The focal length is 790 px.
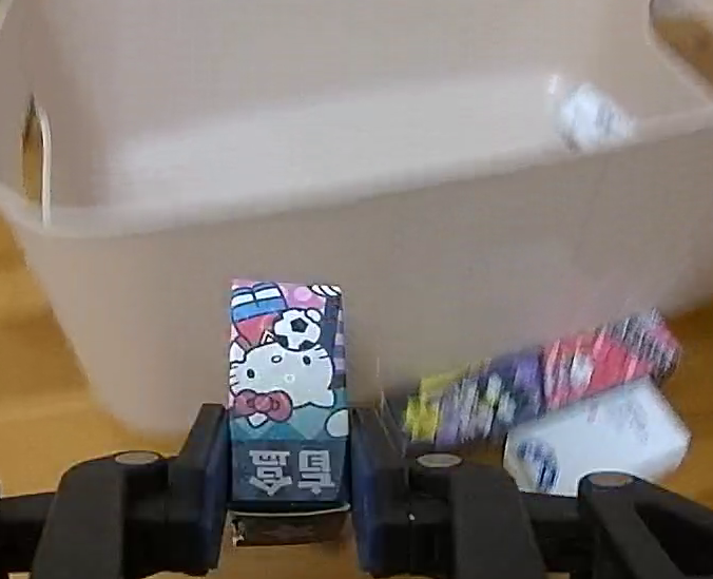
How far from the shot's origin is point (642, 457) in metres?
0.25

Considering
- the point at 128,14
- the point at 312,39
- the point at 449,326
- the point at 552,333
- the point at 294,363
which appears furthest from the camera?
the point at 312,39

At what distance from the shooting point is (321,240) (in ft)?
0.67

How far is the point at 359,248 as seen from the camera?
211 mm

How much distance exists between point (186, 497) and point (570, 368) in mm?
197

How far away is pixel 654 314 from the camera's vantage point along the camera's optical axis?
0.29 m

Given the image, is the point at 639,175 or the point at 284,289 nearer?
the point at 284,289

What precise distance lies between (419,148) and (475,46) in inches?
2.77

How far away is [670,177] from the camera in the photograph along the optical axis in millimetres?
229

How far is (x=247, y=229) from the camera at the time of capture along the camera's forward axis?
0.20 metres

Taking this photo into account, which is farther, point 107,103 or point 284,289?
point 107,103

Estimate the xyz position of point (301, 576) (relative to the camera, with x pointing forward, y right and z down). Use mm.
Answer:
(246, -17, 94)

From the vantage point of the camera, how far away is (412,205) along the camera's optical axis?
0.20m

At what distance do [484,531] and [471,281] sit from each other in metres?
0.15

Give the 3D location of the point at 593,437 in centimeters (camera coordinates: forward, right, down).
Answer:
(26.5, 8.3, 5.2)

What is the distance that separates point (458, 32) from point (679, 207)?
20.0 cm

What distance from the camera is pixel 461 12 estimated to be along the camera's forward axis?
39.5 centimetres

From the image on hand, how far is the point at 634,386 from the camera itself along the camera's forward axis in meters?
0.28

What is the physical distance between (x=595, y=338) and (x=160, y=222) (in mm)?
172

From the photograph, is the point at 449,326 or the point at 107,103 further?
the point at 107,103

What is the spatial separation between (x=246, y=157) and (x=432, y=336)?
177 millimetres

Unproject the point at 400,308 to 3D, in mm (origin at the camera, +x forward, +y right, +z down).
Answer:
(237, 13, 6)

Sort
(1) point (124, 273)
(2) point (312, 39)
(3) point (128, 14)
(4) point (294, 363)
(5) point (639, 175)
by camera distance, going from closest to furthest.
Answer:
(4) point (294, 363), (1) point (124, 273), (5) point (639, 175), (3) point (128, 14), (2) point (312, 39)
